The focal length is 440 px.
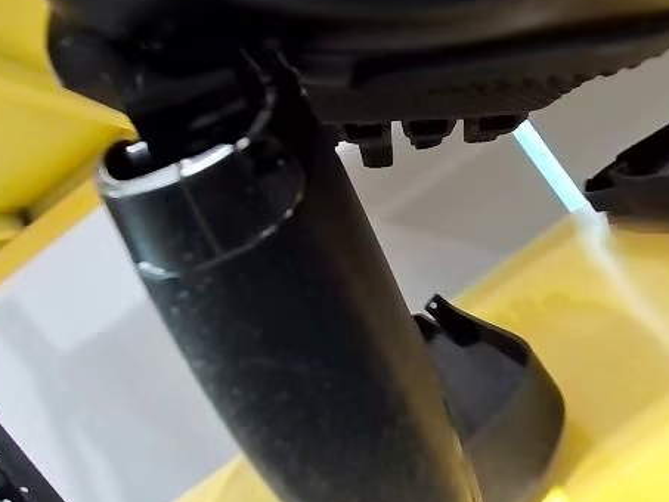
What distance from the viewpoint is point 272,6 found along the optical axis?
0.049 m

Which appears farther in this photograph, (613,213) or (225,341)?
(613,213)

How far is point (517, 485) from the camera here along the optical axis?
177 millimetres

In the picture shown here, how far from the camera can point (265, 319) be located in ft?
0.184

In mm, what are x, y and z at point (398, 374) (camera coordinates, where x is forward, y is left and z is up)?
(63, -9, -17)

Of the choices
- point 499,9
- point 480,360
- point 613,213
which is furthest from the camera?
point 613,213

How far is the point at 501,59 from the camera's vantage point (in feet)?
0.183

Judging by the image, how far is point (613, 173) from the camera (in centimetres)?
35.4

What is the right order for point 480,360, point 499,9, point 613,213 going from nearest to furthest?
1. point 499,9
2. point 480,360
3. point 613,213

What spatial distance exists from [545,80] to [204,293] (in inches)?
2.16

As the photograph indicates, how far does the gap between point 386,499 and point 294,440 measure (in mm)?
17

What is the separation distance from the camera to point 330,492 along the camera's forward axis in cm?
6.6

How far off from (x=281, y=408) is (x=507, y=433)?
14.9 centimetres

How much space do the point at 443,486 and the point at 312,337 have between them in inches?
1.36

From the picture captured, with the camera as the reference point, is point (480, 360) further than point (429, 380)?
Yes

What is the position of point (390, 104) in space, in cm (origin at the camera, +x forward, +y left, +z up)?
(6.8, -0.9, 2.3)

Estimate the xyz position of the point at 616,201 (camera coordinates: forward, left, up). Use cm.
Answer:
(34.2, -23.0, 4.0)

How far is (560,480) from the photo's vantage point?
180mm

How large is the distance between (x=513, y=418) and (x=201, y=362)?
158 mm

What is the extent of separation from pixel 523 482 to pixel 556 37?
17.9 cm

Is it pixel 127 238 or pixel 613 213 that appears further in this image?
pixel 613 213

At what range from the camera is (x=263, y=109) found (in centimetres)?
5.3

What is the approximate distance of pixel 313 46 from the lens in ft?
0.180
